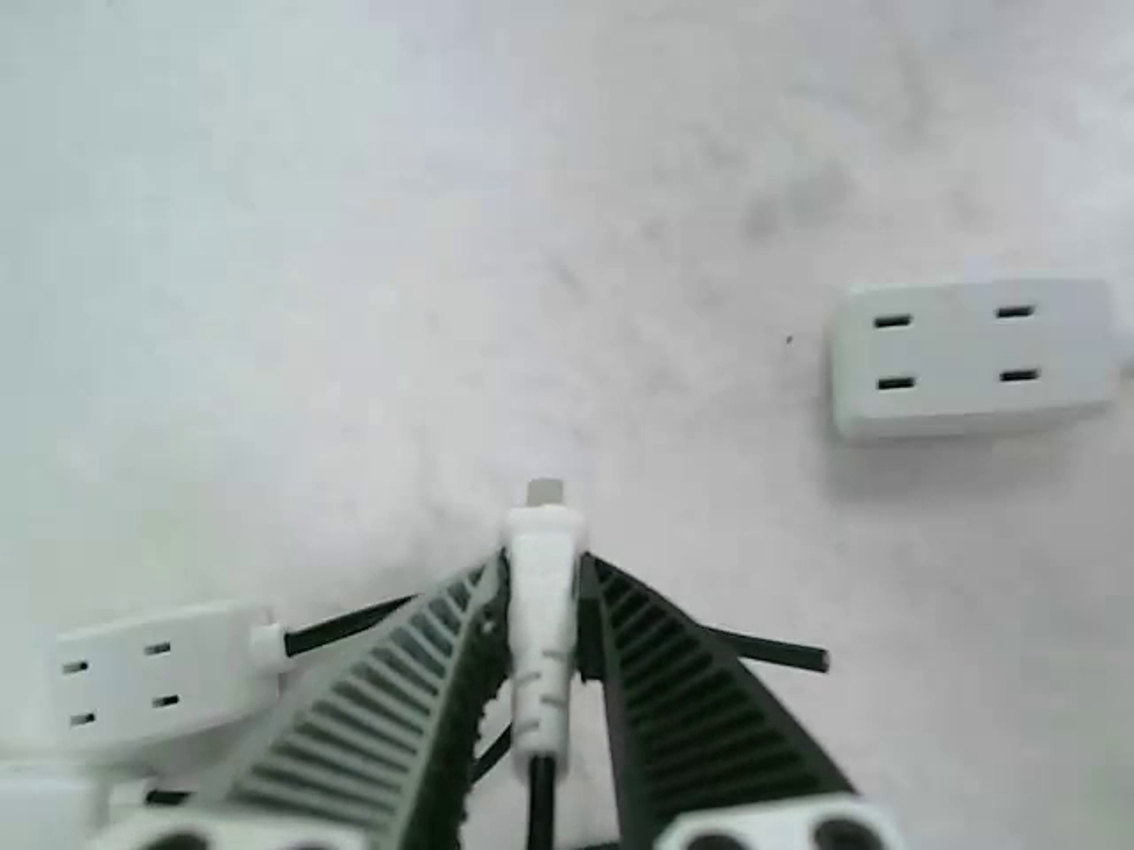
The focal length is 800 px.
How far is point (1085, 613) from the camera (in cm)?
15.2
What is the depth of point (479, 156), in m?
0.18
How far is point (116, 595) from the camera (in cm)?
19.5
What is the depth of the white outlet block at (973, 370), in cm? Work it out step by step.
Physical span: about 2.9 cm
Edges: (968, 283), (977, 433)
Apparent span = sqrt((977 - 968)^2 + (433 - 283)^2) = 150 px
Depth = focal length * physical span / apparent span = 800 * 2.9 / 150 = 15.5 cm
